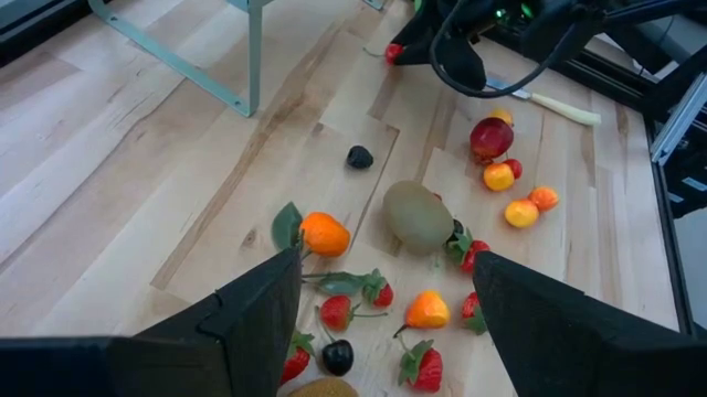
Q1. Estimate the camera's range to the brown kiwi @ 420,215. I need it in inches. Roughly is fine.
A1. 13 in or so.

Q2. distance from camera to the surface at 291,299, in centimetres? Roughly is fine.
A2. 9 cm from the camera.

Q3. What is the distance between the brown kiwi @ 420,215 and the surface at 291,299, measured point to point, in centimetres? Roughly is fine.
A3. I'd say 24 cm.

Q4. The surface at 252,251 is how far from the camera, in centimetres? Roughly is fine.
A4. 30 cm, roughly.

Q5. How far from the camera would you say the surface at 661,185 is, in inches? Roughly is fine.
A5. Somewhere near 20 in.

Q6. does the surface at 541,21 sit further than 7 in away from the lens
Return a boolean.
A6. true

